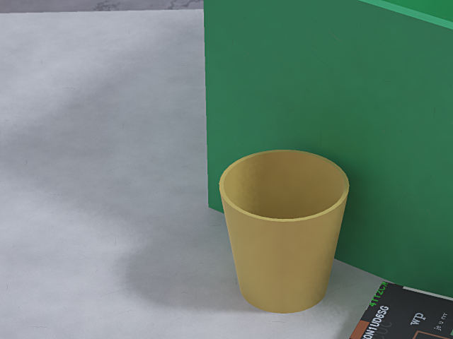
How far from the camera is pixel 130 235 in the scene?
4.110ft

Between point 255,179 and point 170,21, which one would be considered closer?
point 255,179

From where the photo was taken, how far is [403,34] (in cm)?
108.6

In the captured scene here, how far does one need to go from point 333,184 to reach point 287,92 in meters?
0.074

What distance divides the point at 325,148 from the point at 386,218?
6.7cm

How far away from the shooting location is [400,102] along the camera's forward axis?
3.658 feet

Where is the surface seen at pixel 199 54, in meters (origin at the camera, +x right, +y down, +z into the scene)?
(-0.025, -0.104, 1.488)

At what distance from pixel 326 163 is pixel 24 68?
40.2 cm

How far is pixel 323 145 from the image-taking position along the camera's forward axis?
3.861 ft

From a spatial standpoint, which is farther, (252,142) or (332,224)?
(252,142)

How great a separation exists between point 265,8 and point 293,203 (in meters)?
0.148

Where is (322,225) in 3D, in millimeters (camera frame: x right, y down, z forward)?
(66, 38, 1123)

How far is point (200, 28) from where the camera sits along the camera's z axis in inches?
60.22

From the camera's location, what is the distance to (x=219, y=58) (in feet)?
3.940

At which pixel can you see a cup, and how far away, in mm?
(284, 248), 1126 mm

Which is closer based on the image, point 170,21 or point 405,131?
point 405,131

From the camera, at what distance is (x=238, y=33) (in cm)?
117.7

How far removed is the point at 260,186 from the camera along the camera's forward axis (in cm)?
119.0
